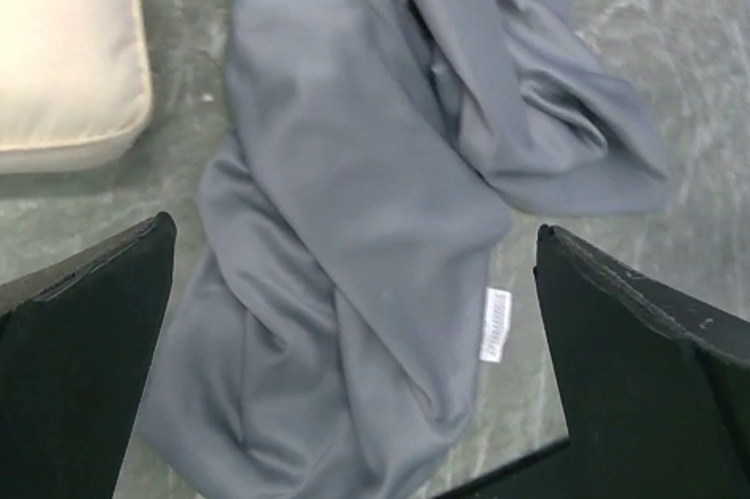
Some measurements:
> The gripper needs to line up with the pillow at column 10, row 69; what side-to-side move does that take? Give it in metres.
left by 0.132 m
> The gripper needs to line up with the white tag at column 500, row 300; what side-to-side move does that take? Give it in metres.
right by 0.086 m
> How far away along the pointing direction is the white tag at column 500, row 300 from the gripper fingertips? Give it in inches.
roughly 4.6 in
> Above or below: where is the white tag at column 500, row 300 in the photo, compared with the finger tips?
below
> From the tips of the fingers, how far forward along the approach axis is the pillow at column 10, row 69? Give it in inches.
roughly 3.5 in
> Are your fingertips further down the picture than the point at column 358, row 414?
no
